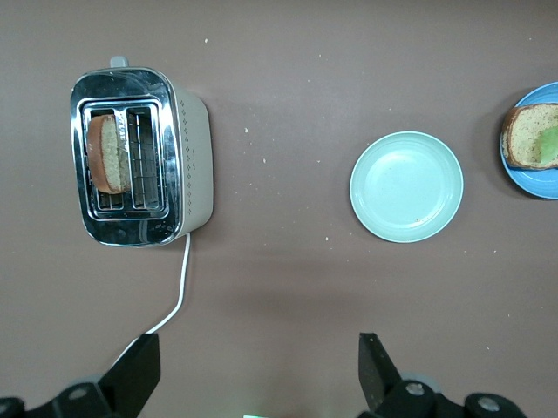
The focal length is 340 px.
Query: Range to the spot at 62,333? No need to be exact.
Result: 70 centimeters or so.
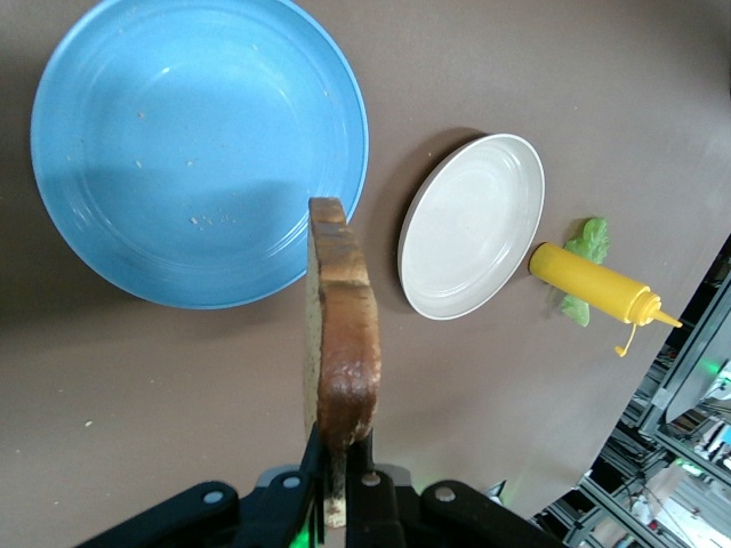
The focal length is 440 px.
Query: Range to the brown toasted bread slice near 339,341? No need to be exact.
Result: 15 centimeters or so.
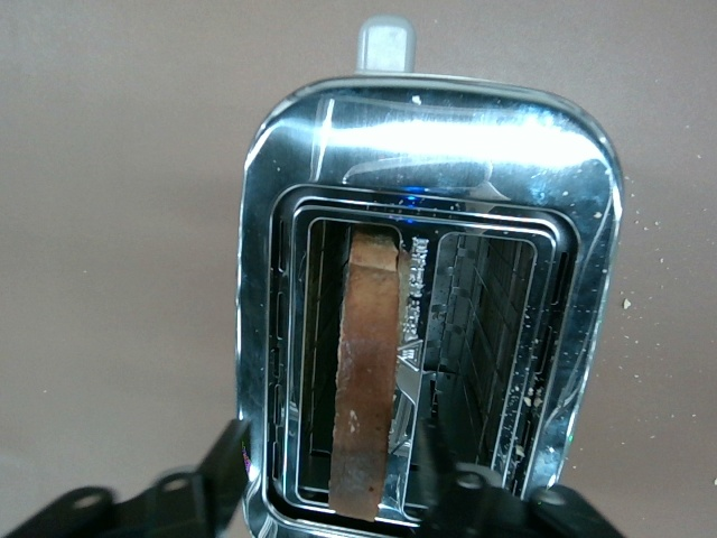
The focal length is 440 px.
Query: Range to the spot at 166,155? No need to be exact.
Result: 35 centimeters or so.
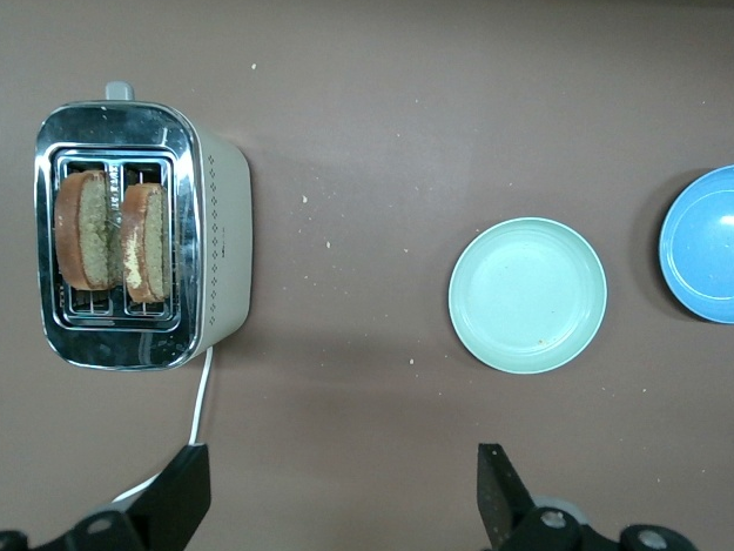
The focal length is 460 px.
Query: Range to the blue plate near 704,243? No need to be exact.
Result: 56 centimeters or so.
